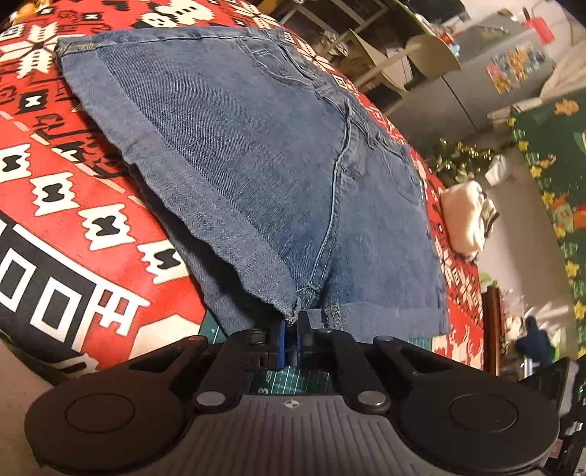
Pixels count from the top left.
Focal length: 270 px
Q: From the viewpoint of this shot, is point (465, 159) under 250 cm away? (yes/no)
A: Yes
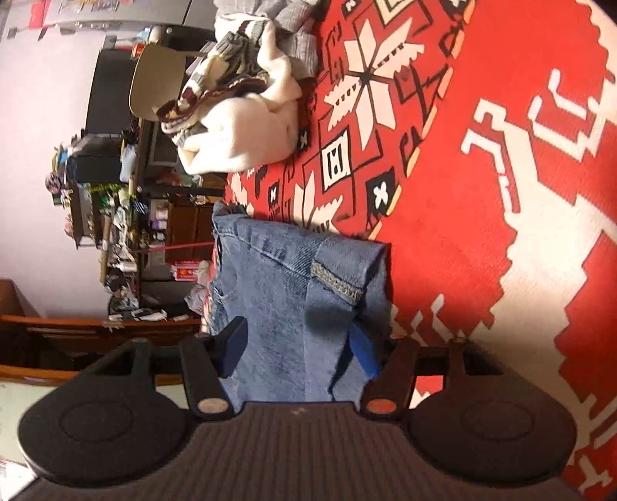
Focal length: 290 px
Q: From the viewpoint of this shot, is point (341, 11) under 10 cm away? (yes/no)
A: No
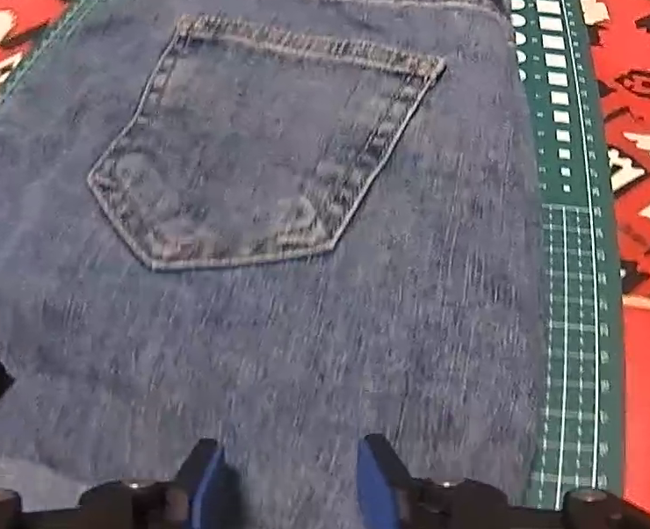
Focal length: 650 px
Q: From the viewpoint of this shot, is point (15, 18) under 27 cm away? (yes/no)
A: No
